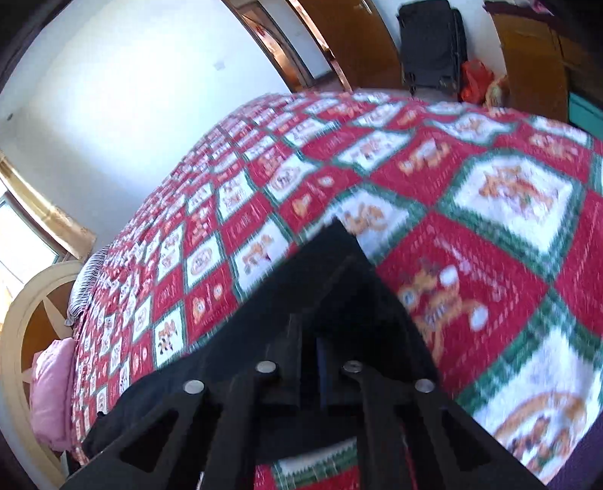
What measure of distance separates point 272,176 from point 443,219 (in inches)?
12.16

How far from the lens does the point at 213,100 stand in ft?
5.896

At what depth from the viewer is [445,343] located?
0.086 meters

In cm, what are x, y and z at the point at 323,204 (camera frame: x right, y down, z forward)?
(2.3, -4.2, 23.7)

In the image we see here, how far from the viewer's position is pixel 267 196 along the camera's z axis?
0.345m

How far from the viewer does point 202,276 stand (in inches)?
12.59

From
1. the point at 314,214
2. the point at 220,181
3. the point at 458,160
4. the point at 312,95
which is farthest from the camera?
the point at 312,95

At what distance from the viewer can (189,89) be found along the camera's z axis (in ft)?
5.359

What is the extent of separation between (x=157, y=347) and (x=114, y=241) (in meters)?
1.499

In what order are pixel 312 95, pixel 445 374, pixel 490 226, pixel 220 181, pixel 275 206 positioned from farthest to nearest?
1. pixel 312 95
2. pixel 220 181
3. pixel 275 206
4. pixel 490 226
5. pixel 445 374

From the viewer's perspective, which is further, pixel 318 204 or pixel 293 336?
pixel 318 204

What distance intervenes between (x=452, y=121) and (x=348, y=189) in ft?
0.567

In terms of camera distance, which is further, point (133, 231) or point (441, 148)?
point (133, 231)

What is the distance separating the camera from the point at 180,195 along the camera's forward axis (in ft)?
2.141

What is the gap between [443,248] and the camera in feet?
0.380

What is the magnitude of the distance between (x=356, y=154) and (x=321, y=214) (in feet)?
0.342

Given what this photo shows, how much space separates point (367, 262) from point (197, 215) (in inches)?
16.76

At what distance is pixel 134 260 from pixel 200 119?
181.2cm

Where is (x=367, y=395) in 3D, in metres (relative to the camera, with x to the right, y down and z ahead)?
(0.020, 0.046, 0.059)

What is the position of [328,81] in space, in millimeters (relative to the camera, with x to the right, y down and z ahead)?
(448, -2871, 3330)

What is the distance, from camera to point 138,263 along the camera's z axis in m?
0.557

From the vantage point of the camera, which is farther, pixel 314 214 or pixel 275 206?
pixel 275 206

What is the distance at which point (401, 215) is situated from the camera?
0.157 meters
